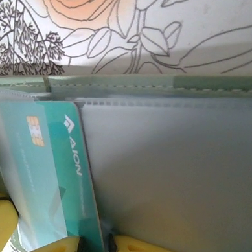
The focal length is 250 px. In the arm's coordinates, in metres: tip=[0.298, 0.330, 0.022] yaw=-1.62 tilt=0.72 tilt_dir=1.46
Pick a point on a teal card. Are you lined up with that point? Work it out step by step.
Teal card: at (47, 170)
Spot straight below the gripper: (100, 244)
Gap right in the image ≈ -0.027 m
Gap up in the image ≈ 0.022 m
Image right, in the arm's axes = (cos(yaw), sin(yaw)) = (cos(-1.62), sin(-1.62)) = (-0.049, -0.999)
Image up, in the arm's axes = (-sin(yaw), cos(yaw)) = (0.999, -0.049)
Move = gap right * image right + gap up * image up = -0.027 * (-0.049, -0.999) + 0.022 * (0.999, -0.049) = (0.023, 0.026) m
New position = tip + move = (0.298, 0.330) + (0.023, 0.026) = (0.321, 0.356) m
Distance to move = sqrt(0.023^2 + 0.026^2) = 0.035 m
Lined up (within 0.02 m)? 0.035 >= 0.02, so no
